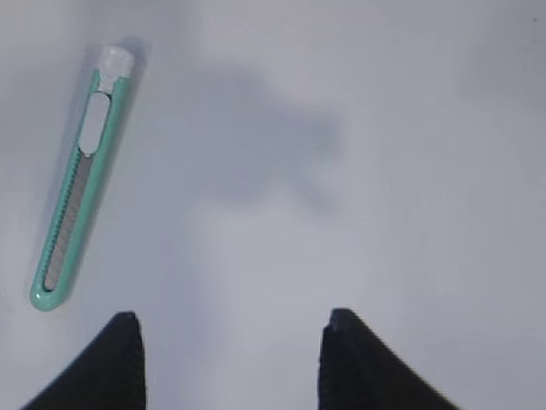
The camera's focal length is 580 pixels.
The width across the green knife located at column 85, row 179 works out to 15 millimetres.
Judging from the image, the green knife located at column 85, row 179 is about 127 millimetres long.
